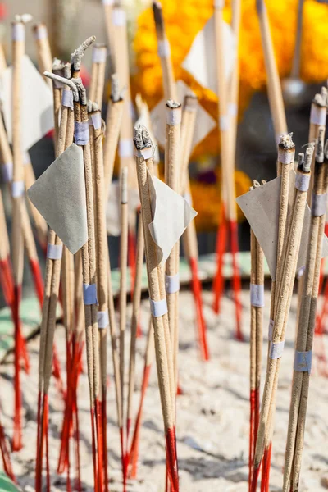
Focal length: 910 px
Q1. Is distance camera to the wooden incense stick @ (157, 304) smaller than 120 centimetres?
A1. yes

Q2. Is distance camera to the burning incense tip @ (80, 52) smaller than 100 centimetres?
A2. yes

Q3. Is distance camera to the bundle of incense sticks @ (283, 288) smaller than 100 centimetres?
A3. yes

Q4. Is distance camera to the paper label wrapped on stick @ (64, 198) smaller than 40 centimetres?
A4. no

Q5. Is distance camera to point (9, 110) smaller than 100 centimetres?
A5. yes

Q6. Is distance camera to point (165, 204) smaller than 28 centimetres?
A6. no

